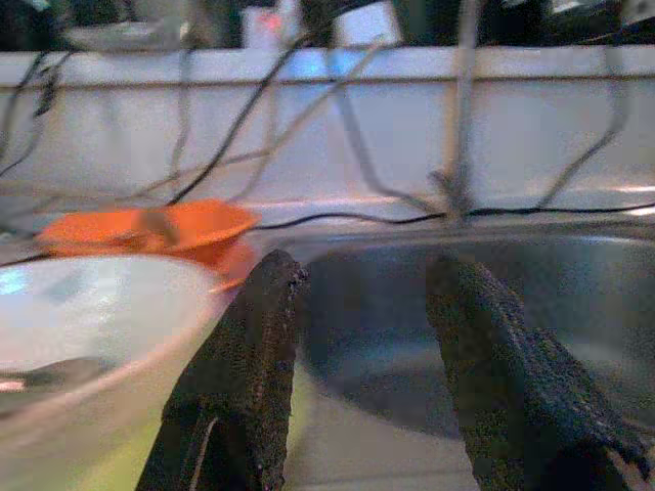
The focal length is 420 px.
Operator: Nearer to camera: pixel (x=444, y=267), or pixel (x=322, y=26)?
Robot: Pixel (x=444, y=267).
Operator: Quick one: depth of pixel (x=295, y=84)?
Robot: Approx. 52.1 centimetres.
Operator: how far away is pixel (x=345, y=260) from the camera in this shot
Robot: Approx. 49.7 centimetres.
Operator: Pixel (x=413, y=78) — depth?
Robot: Approx. 53.1 centimetres.
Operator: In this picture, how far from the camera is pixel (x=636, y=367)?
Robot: Approx. 49.6 centimetres.
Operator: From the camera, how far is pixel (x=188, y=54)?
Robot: Approx. 49.6 centimetres.
